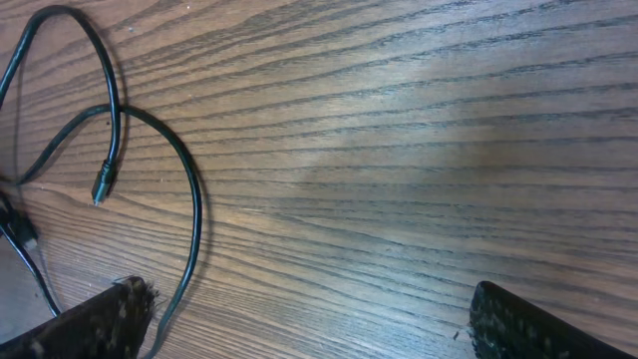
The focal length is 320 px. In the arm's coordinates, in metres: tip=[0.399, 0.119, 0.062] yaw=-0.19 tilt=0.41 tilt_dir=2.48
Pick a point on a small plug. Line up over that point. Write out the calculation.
Small plug: pixel (105, 179)
Going straight down, the gripper lands at: (369, 216)
Offset right in the picture ≈ -0.184 m
Offset up in the picture ≈ 0.001 m
Picture right, in the arm's axes = (cos(yaw), sin(yaw)) = (cos(-0.19), sin(-0.19)) = (0.982, -0.189)
Picture up, in the arm's axes = (-sin(yaw), cos(yaw)) = (0.189, 0.982)
Move = offset right × picture right + offset up × picture up = -0.184 × (0.982, -0.189) + 0.001 × (0.189, 0.982) = (-0.180, 0.036) m
Goal = tip + move = (0.399, 0.119) + (-0.180, 0.036) = (0.219, 0.155) m
Distance to move = √((-0.180)² + 0.036²) = 0.184 m
Lined up before the move (within 0.02 m)? 0.184 ≥ 0.02, so no
